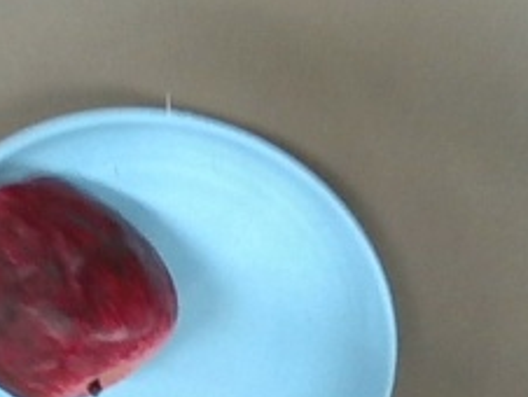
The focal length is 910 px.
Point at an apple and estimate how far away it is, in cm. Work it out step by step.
Location: (68, 300)
Opposite edges: (3, 186), (109, 383)
Size in pixels = sqrt((109 - 3)**2 + (383 - 186)**2) = 224 px
Actual size ~ 7.8 cm
Depth = focal length * actual size / size in pixels = 910 * 7.8 / 224 = 31.7 cm
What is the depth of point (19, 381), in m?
0.315
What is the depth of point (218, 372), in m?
0.389
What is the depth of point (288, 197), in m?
0.353
